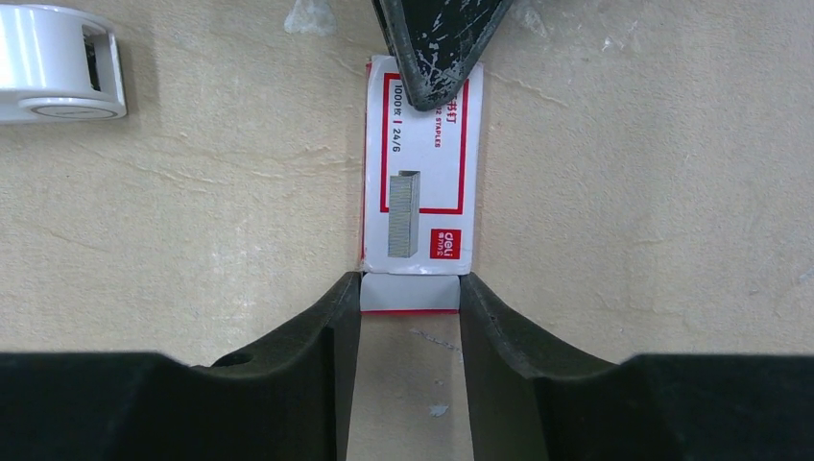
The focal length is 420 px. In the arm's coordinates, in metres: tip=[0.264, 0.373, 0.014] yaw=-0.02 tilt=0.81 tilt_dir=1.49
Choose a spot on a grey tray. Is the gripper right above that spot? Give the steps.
Grey tray: at (409, 295)
Going straight down, the gripper lands at: (410, 280)
Error right in the image ≈ -0.001 m
Error up in the image ≈ -0.005 m
Image right, in the arm's axes = (cos(yaw), sin(yaw)) = (cos(-0.02), sin(-0.02)) = (1.000, -0.020)
Image up, in the arm's axes = (-sin(yaw), cos(yaw)) = (0.020, 1.000)
Move = error right × image right + error up × image up = -0.001 × (1.000, -0.020) + (-0.005) × (0.020, 1.000) = (-0.001, -0.005) m
Target = tip + move = (0.264, 0.373) + (-0.001, -0.005) = (0.263, 0.368) m
Length of the move = √((-0.001)² + (-0.005)²) = 0.005 m
Lined up (within 0.02 m)? 0.005 < 0.02, so yes
